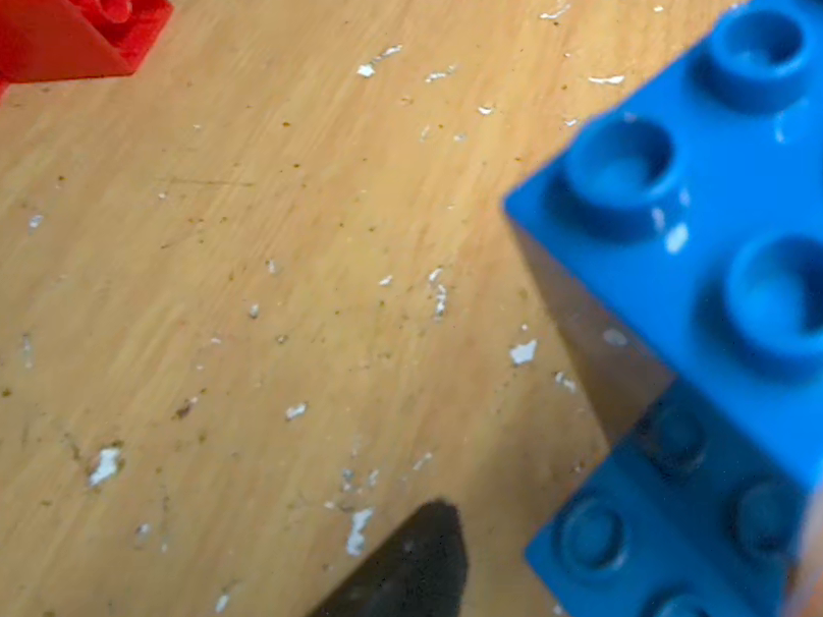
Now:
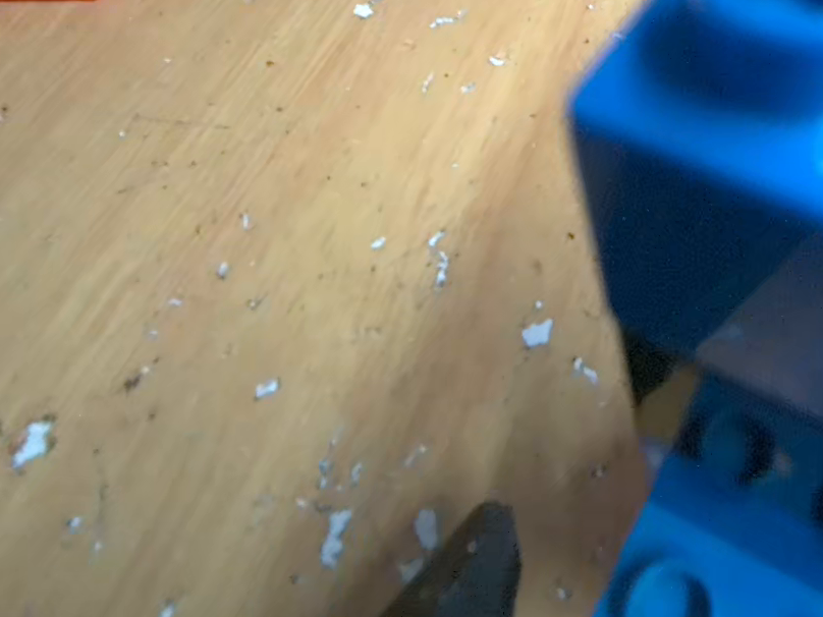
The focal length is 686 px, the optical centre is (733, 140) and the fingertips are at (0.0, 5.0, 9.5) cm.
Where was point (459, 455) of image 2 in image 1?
[459, 459]
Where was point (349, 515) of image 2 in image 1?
[369, 513]
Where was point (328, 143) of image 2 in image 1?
[340, 193]
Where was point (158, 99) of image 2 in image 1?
[191, 162]
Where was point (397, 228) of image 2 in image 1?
[401, 267]
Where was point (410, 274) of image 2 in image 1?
[414, 306]
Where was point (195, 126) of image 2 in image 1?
[224, 185]
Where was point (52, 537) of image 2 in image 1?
[126, 541]
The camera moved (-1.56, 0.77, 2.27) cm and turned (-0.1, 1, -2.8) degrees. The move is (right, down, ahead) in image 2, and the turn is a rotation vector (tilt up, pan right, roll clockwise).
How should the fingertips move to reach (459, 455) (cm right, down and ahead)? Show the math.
Match in image 1: (459, 459)
Lens distortion: small
Corrected for the turn = (459, 459) rotated by (0.1, -1, 2.8) degrees = (430, 446)
Parallax in x = 430 - 459 = -29 px
Pixels from centre = 430 - 733 = -303 px
Depth = (focal length * move right - pixels from centre * move ahead) / parallax = (686 * (-1.56) - (-303) * 2.27) / (-29) = (-1070.16 - (-687.81)) / (-29) = -382.35 / (-29) = 13.2 cm
Right of the camera: about -5.3 cm
Down from the camera: about 5.7 cm
Offset = (right, down, depth) - fingertips = (-5.3, 5.7, 13.2) - (0.0, 5.0, 9.5) = (-5.3, 0.7, 3.7) cm
Would closing now pinch that exact spot? no
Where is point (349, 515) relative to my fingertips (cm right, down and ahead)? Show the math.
Match in image 1: (369, 513)
Lens distortion: small, but non-square pixels can throw off triangulation
Depth by eye: about 12.1 cm
Right of the camera: about -6.8 cm
Down from the camera: about 6.2 cm
Offset = (right, down, depth) - fingertips = (-6.8, 6.2, 12.1) - (0.0, 5.0, 9.5) = (-6.8, 1.2, 2.6) cm
Would closing now pinch that exact spot? no
